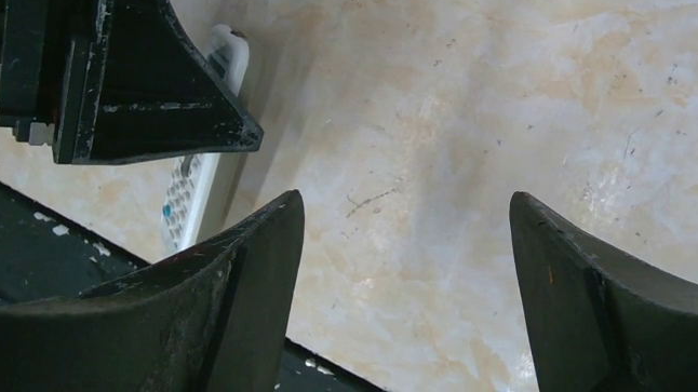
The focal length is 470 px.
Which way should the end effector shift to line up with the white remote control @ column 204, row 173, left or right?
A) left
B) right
A
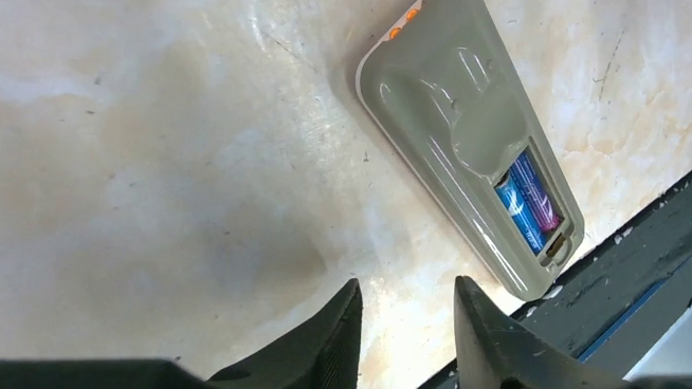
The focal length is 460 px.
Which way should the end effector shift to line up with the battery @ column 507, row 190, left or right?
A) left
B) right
B
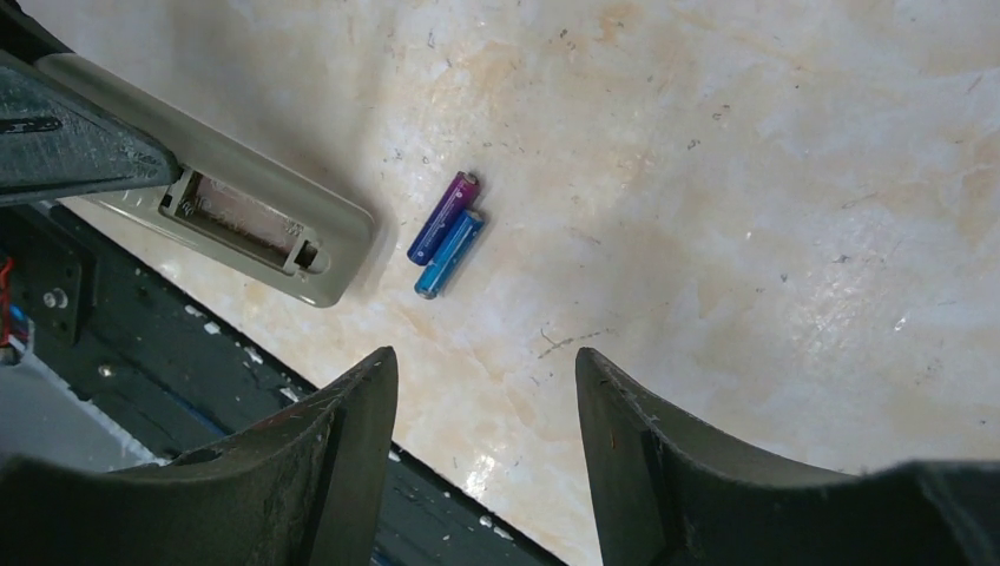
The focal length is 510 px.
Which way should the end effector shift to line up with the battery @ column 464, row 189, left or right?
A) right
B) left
B
